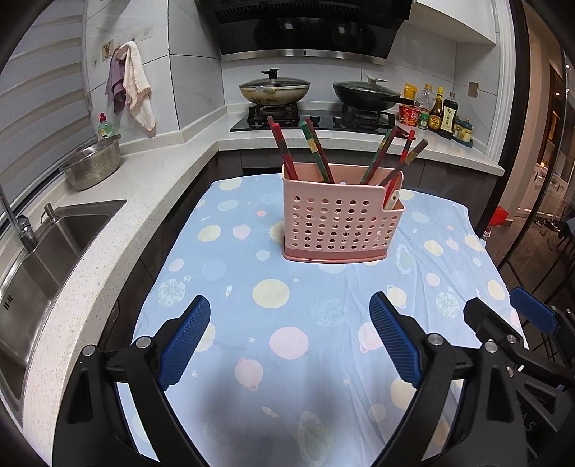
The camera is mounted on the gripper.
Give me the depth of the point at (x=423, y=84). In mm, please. about 937 mm
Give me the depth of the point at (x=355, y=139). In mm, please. about 692 mm
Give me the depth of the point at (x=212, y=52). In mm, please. about 810 mm
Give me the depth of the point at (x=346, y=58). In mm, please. about 875 mm
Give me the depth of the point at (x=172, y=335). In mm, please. about 73 mm
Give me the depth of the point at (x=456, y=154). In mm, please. about 687 mm
